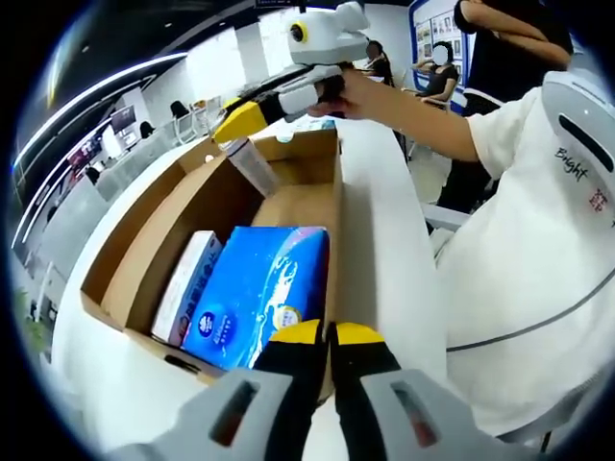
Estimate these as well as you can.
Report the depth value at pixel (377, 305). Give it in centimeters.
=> 18.3
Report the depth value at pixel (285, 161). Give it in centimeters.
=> 29.7
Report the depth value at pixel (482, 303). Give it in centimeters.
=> 14.6
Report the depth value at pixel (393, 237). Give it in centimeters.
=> 23.6
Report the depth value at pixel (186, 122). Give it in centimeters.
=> 260.8
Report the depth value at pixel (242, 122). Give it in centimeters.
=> 14.4
